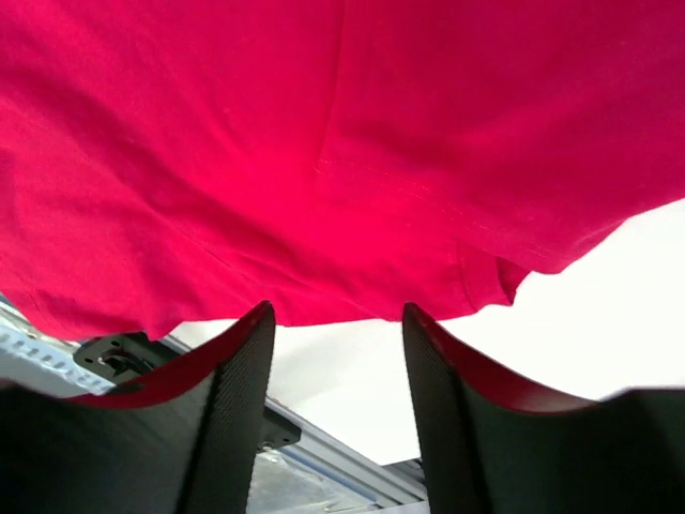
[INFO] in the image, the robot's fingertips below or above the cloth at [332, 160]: below
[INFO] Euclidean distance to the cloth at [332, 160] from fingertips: 7.9 cm
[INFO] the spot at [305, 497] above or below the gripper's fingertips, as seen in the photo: below
